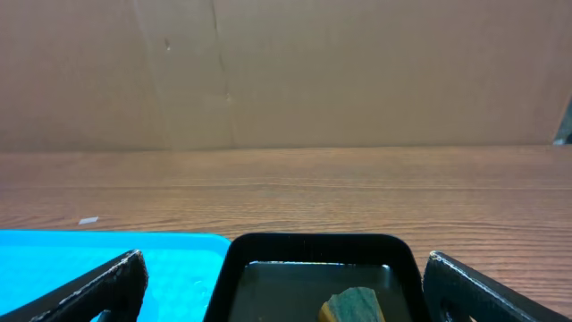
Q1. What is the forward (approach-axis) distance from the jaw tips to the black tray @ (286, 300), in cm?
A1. 13.6 centimeters from the fingertips.

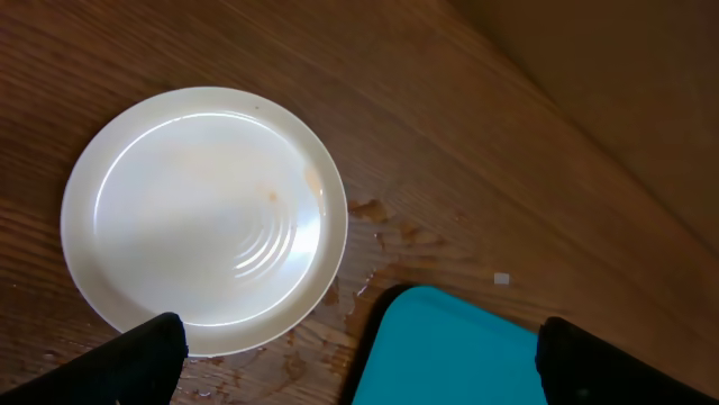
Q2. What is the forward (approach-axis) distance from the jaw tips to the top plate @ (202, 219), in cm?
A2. 16.5 centimeters from the fingertips.

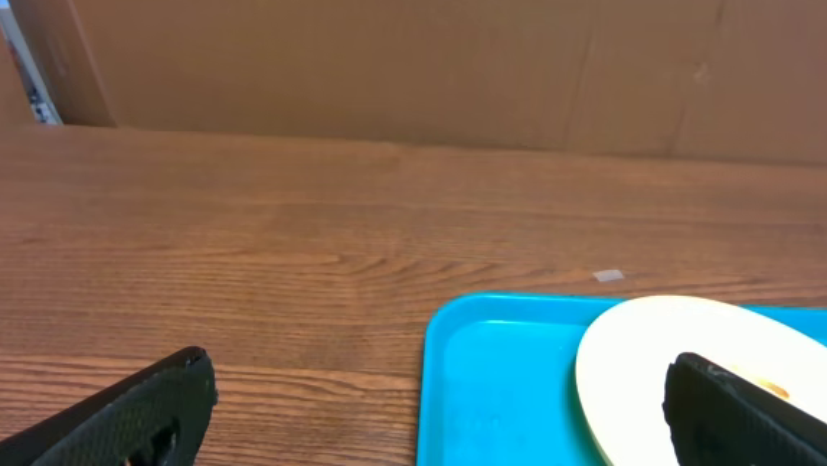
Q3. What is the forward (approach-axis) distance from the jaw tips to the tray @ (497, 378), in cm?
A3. 15.0 centimeters from the fingertips.

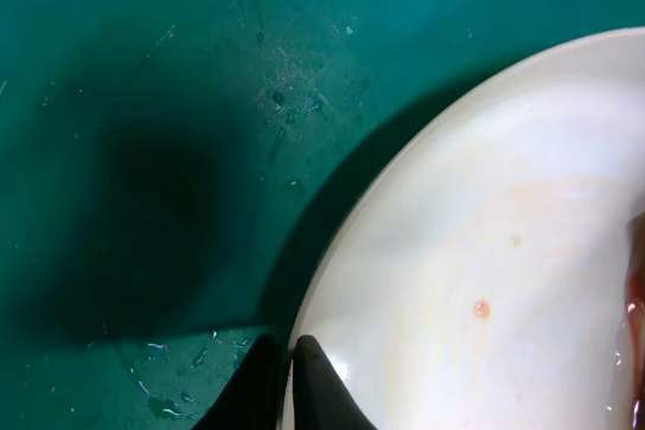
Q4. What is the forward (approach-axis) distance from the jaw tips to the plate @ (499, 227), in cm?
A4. 3.1 centimeters from the fingertips.

